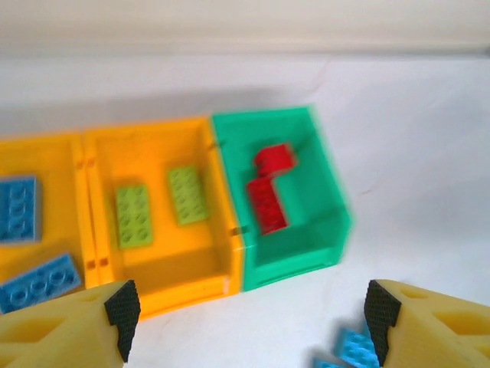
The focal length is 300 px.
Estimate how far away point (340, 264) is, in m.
0.378
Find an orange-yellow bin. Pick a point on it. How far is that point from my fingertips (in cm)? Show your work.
Where the fingertips would meet: pixel (250, 295), depth: about 9.4 cm
Orange-yellow bin: pixel (189, 266), depth: about 32.9 cm
Ahead = object depth - fingertip depth = 32.9 - 9.4 = 23.5 cm
Right of the fingertips: about -6.3 cm
Down from the fingertips: about 5.6 cm
Straight-line distance = sqrt(ahead^2 + right^2 + down^2) = sqrt(23.5^2 + (-6.3)^2 + 5.6^2) = 25.0 cm
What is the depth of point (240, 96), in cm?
42.3
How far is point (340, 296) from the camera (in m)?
0.365
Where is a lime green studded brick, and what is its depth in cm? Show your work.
Pixel: (186, 189)
Edge pixels: (181, 167), (193, 221)
Span in pixels = sqrt((193 - 181)^2 + (221 - 167)^2) = 55 px
Real span: about 6.4 cm
Depth = focal length * real span / span in pixels = 300 * 6.4 / 55 = 34.9 cm
